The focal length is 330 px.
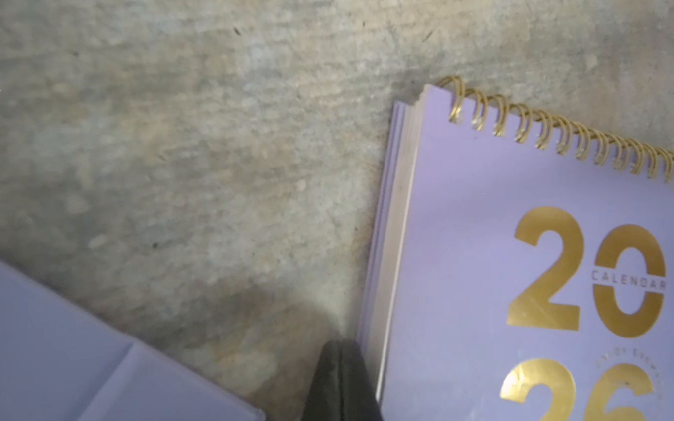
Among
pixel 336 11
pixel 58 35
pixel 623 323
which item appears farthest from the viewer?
pixel 623 323

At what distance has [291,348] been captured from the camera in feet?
0.324

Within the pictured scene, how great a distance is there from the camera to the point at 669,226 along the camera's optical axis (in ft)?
0.414

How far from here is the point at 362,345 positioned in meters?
0.101

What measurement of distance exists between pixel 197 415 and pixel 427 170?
83 mm

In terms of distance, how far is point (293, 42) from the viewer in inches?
3.52

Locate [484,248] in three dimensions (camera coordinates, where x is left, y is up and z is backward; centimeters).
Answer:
(-4.4, -1.0, -10.0)

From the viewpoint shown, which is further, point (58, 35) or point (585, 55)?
point (585, 55)

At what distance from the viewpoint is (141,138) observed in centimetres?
8.0

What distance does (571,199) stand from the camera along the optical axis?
11.0cm

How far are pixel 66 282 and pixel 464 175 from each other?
0.103 m

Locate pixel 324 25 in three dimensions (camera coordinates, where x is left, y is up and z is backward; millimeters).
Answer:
(4, 50, -92)

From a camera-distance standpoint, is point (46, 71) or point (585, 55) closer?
point (46, 71)

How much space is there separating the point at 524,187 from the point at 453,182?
0.026 metres

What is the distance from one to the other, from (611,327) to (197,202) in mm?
139

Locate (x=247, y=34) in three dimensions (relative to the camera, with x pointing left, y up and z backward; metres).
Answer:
(0.024, 0.044, -0.085)

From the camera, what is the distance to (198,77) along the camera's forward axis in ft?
0.271

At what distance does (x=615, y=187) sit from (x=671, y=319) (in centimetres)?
5.4

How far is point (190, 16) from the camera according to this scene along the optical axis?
80 millimetres

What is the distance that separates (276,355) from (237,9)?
8.8 centimetres

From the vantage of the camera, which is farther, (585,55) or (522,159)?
(585,55)

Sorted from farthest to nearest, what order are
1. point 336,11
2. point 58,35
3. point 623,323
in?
point 623,323 → point 336,11 → point 58,35

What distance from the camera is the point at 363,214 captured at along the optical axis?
0.335ft
